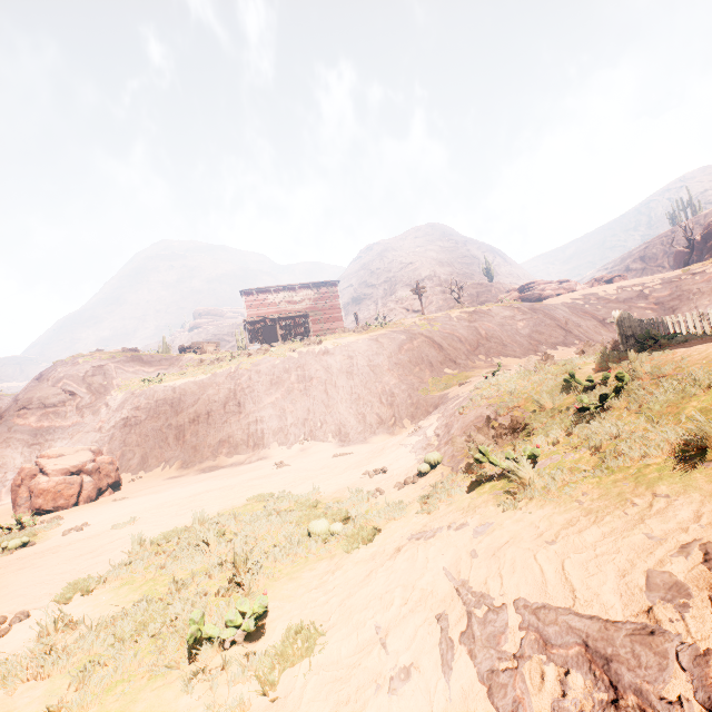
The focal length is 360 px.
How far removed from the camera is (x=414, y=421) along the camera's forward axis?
53.4 ft

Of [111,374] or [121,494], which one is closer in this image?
[121,494]

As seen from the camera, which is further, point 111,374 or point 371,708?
point 111,374

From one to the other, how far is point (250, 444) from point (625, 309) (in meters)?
28.2

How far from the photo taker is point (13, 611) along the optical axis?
194 inches

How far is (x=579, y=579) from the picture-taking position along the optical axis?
2.25m

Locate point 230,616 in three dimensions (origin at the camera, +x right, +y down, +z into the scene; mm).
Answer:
(-1210, 2522, 3441)

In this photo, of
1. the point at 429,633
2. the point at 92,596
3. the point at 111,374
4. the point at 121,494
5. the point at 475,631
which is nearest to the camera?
the point at 475,631

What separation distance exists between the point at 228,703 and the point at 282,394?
1645cm

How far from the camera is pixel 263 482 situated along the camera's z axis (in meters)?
10.7

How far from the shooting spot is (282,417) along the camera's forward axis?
58.9ft

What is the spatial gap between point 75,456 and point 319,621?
14.3m

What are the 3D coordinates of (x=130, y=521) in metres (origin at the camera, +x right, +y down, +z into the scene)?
(-5.36, 3.93, 8.47)

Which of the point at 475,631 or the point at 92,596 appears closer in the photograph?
the point at 475,631

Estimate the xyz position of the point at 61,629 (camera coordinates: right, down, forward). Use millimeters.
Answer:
(-3329, 3090, 4027)

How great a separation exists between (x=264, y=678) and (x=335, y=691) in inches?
24.3

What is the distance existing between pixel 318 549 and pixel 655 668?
4.26 m

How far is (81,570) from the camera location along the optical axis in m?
6.00

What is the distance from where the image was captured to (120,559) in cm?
621

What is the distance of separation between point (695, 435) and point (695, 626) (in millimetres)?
1898

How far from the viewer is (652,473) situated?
9.67 ft

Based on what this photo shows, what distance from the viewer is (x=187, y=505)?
936cm

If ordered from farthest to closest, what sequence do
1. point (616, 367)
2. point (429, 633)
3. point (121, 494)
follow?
point (121, 494), point (616, 367), point (429, 633)
